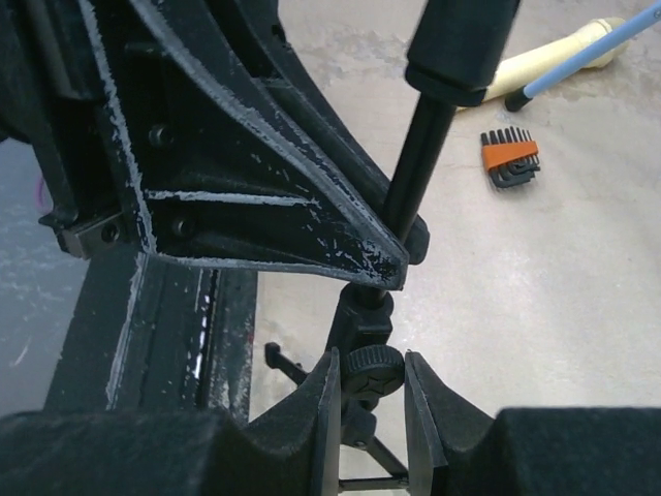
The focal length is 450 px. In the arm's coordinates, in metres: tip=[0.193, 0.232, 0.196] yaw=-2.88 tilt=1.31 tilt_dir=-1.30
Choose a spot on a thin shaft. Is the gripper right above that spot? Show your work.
Thin shaft: at (433, 114)
Spot straight below the gripper: (386, 455)
Offset right in the image ≈ 0.018 m
Offset up in the image ≈ 0.039 m
Image right, in the arm's axes = (cos(yaw), sin(yaw)) = (cos(-2.88), sin(-2.88)) = (-0.966, -0.259)
Image up, in the arm's axes = (-sin(yaw), cos(yaw)) = (0.259, -0.966)
Move = offset right × image right + offset up × image up = 0.018 × (-0.966, -0.259) + 0.039 × (0.259, -0.966) = (-0.007, -0.042) m
New position = tip + move = (0.193, 0.232) + (-0.007, -0.042) = (0.186, 0.190) m
Distance to move = √((-0.007)² + (-0.042)²) = 0.043 m
Lined up (within 0.02 m)? 0.043 ≥ 0.02, so no
